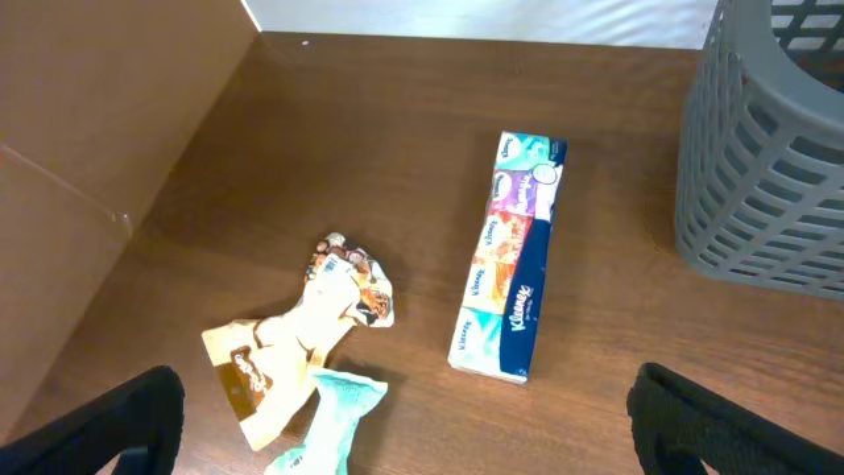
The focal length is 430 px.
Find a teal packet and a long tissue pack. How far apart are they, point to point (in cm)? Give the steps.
Teal packet: at (352, 393), depth: about 42.9 cm
Long tissue pack: at (493, 341), depth: about 39.5 cm
Difference in the image plane: about 14.9 cm
Depth difference = 42.9 - 39.5 = 3.4 cm
Distance = sqrt(difference in the image plane^2 + depth difference^2) = sqrt(14.9^2 + 3.4^2) = 15.3 cm
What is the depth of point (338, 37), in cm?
72.8
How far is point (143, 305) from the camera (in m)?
0.558
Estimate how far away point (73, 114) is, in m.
0.518
